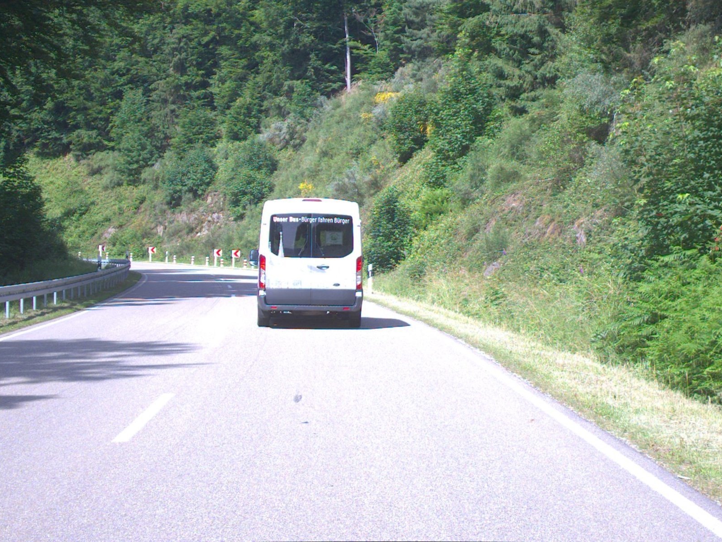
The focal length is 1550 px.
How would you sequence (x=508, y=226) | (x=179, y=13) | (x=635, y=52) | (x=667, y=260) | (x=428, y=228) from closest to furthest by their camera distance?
(x=667, y=260), (x=179, y=13), (x=508, y=226), (x=635, y=52), (x=428, y=228)

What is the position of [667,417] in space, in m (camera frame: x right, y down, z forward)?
(2.74, 1.30, 13.77)

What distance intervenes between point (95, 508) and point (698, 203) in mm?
14809

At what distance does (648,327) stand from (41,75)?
3336cm

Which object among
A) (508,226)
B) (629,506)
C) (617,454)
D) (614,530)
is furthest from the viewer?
(508,226)

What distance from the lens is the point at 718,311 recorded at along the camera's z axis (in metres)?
19.0

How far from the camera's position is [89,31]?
4804 centimetres

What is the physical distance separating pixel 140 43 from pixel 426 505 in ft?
130

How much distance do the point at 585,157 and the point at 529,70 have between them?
12.8 meters

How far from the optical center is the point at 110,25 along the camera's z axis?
47.4 m

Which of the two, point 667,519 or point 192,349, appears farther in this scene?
point 192,349

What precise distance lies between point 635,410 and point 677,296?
25.2 ft

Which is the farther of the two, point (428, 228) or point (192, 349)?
point (428, 228)

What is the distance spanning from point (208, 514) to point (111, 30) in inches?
1578

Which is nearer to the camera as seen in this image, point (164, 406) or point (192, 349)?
point (164, 406)

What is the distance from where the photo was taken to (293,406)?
14.9 metres

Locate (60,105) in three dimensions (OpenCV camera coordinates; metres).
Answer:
(-9.38, -5.14, 48.40)

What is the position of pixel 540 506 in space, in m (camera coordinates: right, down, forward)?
(1.06, 1.38, 9.13)

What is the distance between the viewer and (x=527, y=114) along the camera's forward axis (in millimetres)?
68794

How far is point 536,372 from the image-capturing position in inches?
757

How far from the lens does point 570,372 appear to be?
61.5ft

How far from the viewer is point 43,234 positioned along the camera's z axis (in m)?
79.0

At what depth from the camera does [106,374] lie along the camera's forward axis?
1833cm
